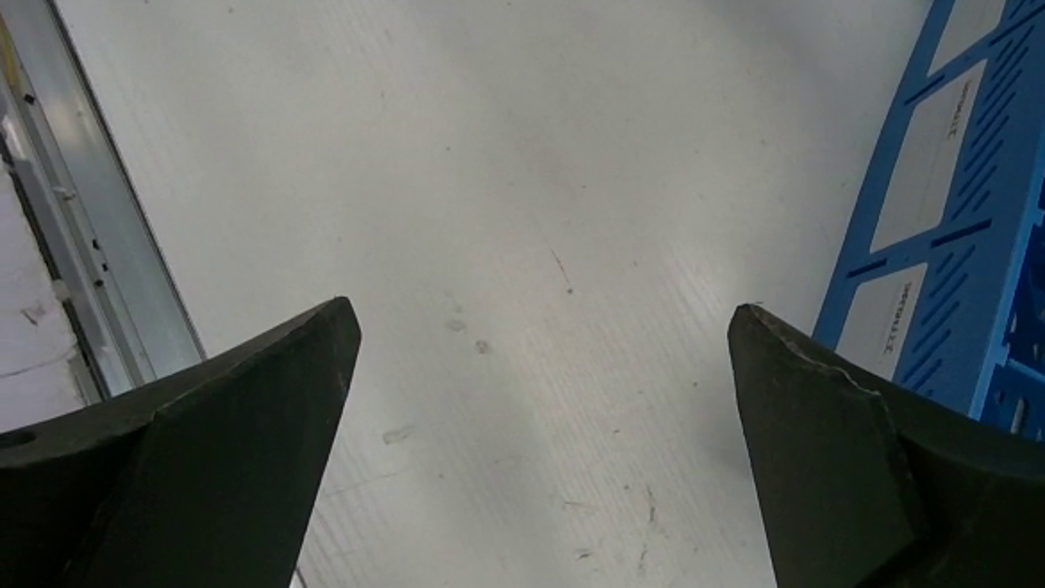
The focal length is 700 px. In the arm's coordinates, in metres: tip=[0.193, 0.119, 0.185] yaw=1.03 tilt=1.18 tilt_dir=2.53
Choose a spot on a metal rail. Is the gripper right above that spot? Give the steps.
Metal rail: at (90, 215)
Spot straight below the gripper: (492, 387)
Gap right in the picture ≈ -0.180 m
Gap up in the picture ≈ 0.070 m
Picture right, in the arm's axes = (cos(yaw), sin(yaw)) = (cos(1.03), sin(1.03)) = (0.515, 0.857)
Picture up, in the arm's axes = (-sin(yaw), cos(yaw)) = (-0.857, 0.515)
Move = gap right · picture right + gap up · picture up = -0.180 · (0.515, 0.857) + 0.070 · (-0.857, 0.515) = (-0.153, -0.118) m
New position = tip + move = (0.193, 0.119) + (-0.153, -0.118) = (0.040, 0.001) m
Distance to move = √((-0.153)² + (-0.118)²) = 0.193 m
Lined up (within 0.02 m)? 0.193 ≥ 0.02, so no
